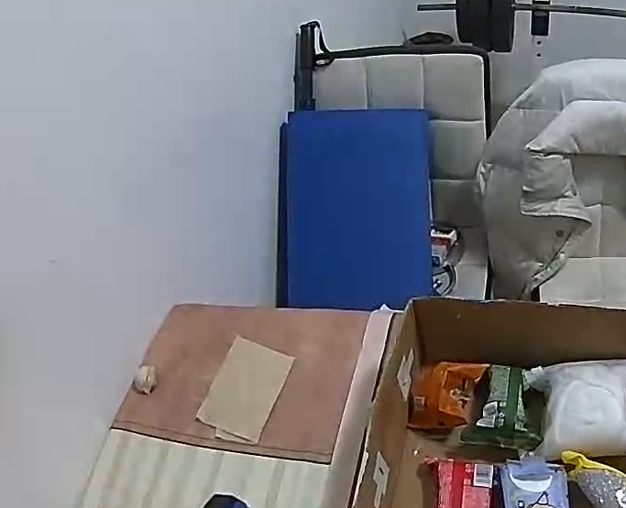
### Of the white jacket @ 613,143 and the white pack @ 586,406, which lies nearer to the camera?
The white pack sits closer.

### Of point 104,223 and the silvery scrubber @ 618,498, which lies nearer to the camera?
The silvery scrubber @ 618,498 sits closer.

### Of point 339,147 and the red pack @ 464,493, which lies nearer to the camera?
The red pack @ 464,493 sits closer.

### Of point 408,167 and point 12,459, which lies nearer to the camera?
Point 12,459 sits closer.

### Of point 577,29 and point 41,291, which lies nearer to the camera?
Point 41,291 sits closer.

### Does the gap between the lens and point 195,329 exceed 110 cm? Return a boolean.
false

